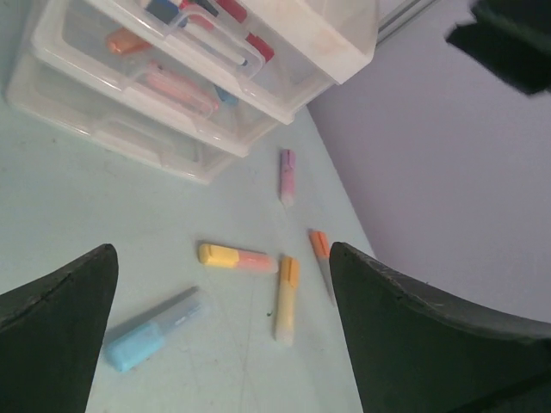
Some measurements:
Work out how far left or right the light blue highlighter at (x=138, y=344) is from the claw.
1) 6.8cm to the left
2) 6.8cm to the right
1)
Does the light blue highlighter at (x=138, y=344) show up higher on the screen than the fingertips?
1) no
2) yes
1)
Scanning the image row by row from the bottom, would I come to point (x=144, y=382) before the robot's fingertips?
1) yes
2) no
1)
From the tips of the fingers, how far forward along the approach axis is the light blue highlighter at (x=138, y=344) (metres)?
0.020m.
